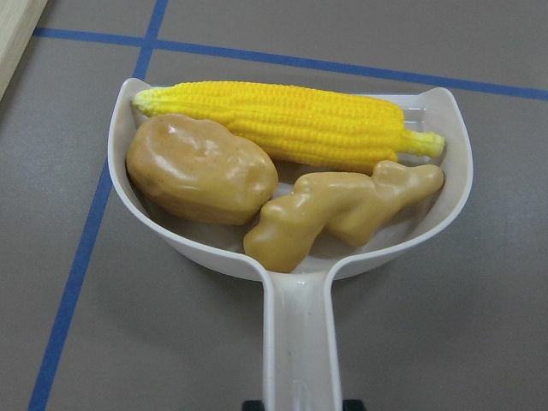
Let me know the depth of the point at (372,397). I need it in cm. 22.6 cm
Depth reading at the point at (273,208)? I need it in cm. 21.4 cm
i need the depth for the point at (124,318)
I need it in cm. 23.9 cm
